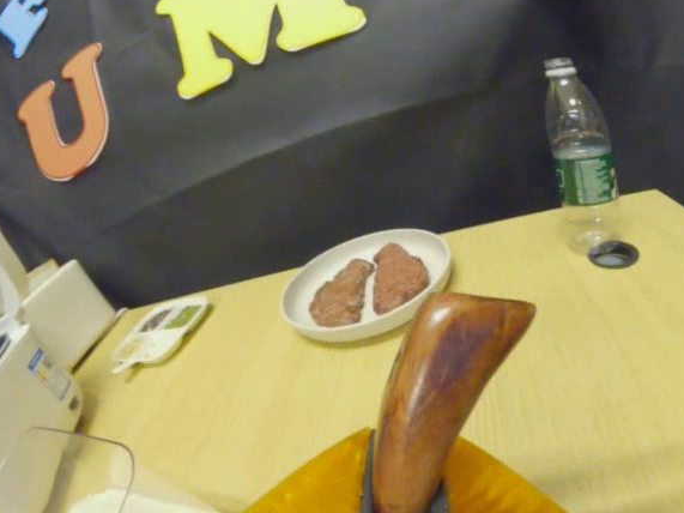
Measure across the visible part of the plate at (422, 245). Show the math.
True span ≈ 20.0 cm
Opposite edges: (285, 317), (449, 254)
Span in pixels = √((449 - 285)² + (317 - 254)²) = 176 px
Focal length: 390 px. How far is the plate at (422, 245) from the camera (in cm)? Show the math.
Distance = focal length × true span / span in pixels = 390 × 20.0 / 176 = 44.3 cm
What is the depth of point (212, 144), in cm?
57.0
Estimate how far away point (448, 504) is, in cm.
9.0
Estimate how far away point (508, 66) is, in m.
0.485
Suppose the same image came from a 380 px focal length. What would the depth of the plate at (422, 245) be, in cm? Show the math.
Distance = focal length × true span / span in pixels = 380 × 20.0 / 176 = 43.2 cm
